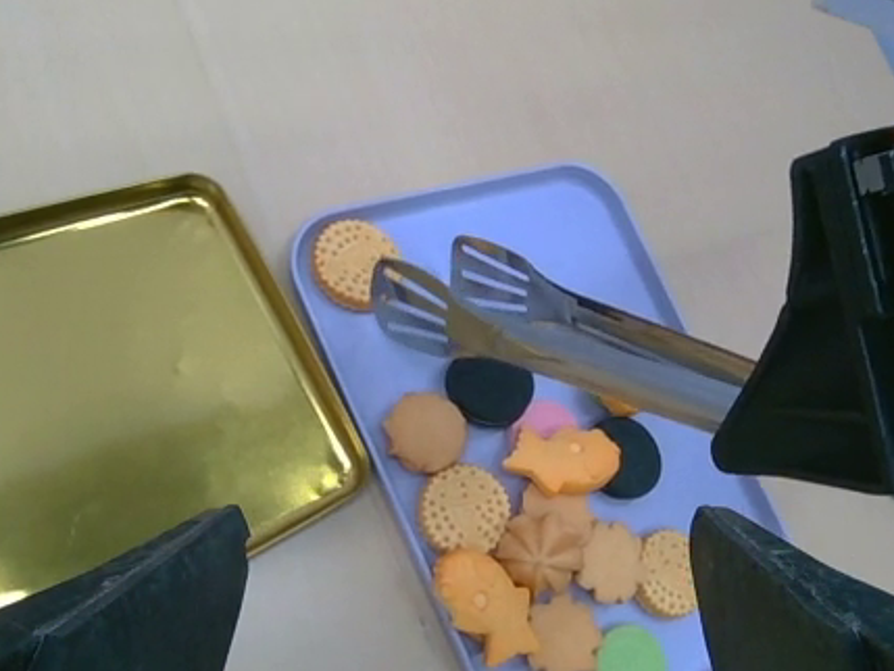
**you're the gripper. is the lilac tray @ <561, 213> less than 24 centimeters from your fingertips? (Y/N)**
N

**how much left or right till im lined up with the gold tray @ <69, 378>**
17.8 centimeters to the left

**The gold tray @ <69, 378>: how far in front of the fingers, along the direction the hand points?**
about 15.6 centimeters

